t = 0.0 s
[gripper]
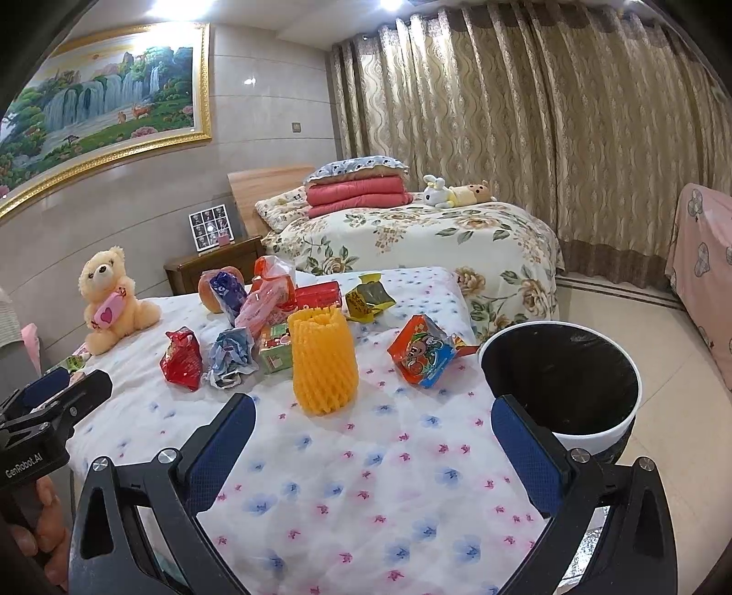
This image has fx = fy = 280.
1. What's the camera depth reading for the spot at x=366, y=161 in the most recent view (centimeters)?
139.1 centimeters.
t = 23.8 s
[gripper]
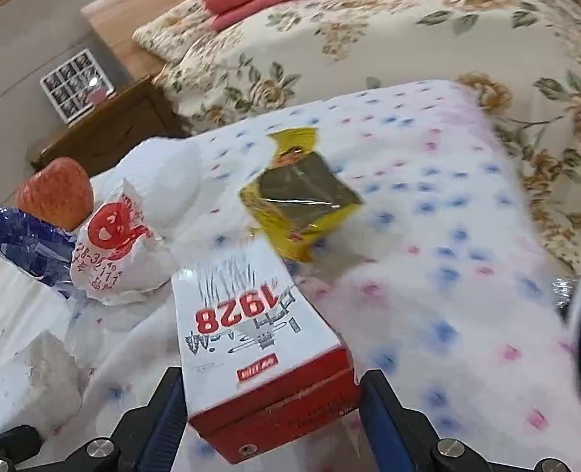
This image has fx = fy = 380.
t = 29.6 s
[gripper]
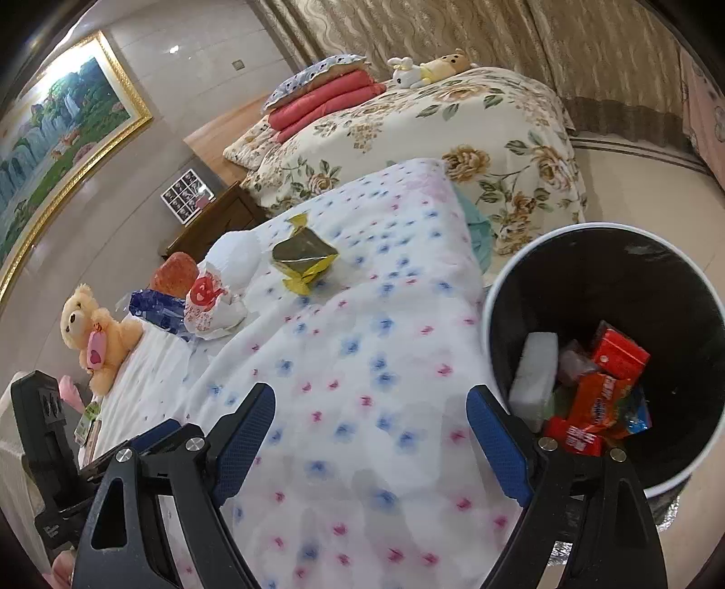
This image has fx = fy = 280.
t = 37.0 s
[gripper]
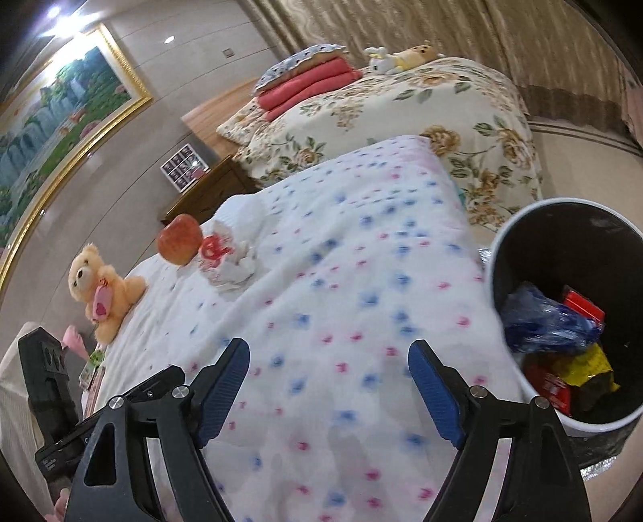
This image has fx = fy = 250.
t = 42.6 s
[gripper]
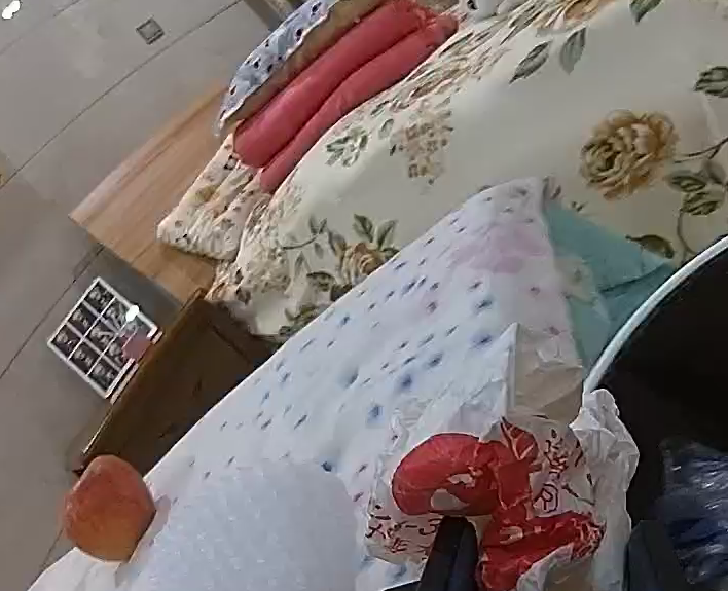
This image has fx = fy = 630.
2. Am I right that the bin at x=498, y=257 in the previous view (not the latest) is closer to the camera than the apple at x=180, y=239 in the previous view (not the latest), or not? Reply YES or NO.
YES
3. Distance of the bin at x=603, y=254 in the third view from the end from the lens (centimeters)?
17.1 centimeters from the camera.
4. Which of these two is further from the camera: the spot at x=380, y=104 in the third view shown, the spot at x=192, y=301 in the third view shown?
The spot at x=380, y=104 in the third view shown, I'd say.
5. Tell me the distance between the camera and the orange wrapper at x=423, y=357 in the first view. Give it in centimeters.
It's 24.3 centimeters away.
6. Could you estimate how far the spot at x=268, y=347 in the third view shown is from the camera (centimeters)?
Around 21.2 centimeters.
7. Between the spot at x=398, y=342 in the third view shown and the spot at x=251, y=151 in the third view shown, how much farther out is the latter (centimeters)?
Looks like 114.7 centimeters.
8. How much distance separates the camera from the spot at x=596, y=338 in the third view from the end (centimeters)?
21.6 centimeters from the camera.
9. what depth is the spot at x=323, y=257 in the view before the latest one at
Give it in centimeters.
Depth: 21.7 centimeters.
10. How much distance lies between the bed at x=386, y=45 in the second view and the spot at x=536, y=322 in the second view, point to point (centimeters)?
I'd say 80.8 centimeters.
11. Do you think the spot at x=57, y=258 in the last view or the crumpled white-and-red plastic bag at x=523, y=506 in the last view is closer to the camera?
The nearer one is the crumpled white-and-red plastic bag at x=523, y=506 in the last view.
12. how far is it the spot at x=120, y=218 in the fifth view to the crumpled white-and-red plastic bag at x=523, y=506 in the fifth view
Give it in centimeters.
186.6 centimeters or so.
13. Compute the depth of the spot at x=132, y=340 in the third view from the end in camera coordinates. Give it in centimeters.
42.1 centimeters or so.
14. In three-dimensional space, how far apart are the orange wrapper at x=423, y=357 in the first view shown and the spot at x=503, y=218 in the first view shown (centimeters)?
Best guess: 94.2 centimeters.
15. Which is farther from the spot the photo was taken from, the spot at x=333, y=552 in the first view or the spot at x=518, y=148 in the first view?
That would be the spot at x=518, y=148 in the first view.
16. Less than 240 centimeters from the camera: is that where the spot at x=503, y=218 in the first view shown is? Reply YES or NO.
YES
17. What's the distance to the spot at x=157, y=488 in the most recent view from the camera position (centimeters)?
57.3 centimeters or so.
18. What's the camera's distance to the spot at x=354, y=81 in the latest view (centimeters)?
It's roughly 141.5 centimeters from the lens.
